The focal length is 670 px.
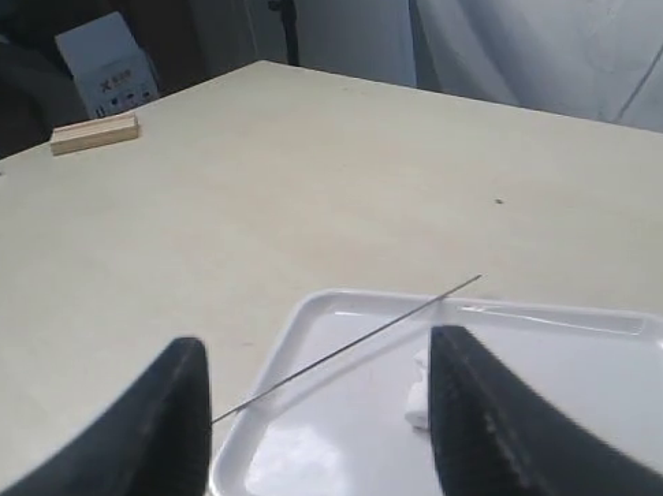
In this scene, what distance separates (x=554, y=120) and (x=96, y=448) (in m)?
0.749

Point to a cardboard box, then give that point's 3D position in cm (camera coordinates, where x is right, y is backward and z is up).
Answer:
(101, 53), at (-59.9, -171.8, 50.6)

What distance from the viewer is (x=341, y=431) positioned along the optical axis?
40.9 cm

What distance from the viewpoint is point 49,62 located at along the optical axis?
1.740 metres

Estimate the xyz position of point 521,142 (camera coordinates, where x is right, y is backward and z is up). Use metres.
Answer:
(0.202, -0.720, 0.113)

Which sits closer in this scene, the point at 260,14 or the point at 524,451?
the point at 524,451

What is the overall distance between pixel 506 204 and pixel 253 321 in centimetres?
25.6

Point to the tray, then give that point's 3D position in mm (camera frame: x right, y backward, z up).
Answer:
[625,392], at (170, -405, -83)

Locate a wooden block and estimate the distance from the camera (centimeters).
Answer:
(96, 131), 90.0 centimeters

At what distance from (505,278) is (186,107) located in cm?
63.7

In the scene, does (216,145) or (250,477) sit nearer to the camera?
(250,477)

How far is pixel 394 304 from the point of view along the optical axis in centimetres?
49.9

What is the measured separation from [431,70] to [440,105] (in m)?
0.412

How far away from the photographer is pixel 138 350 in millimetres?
505

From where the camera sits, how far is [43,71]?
5.829 ft

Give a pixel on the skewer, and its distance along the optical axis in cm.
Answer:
(368, 335), 48.0 cm

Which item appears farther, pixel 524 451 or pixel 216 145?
pixel 216 145

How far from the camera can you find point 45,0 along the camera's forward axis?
1981mm

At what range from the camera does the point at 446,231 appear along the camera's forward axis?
1.928ft

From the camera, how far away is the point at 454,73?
1.131m

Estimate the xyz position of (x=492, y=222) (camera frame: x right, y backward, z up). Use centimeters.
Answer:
(14.0, -59.0, 2.3)
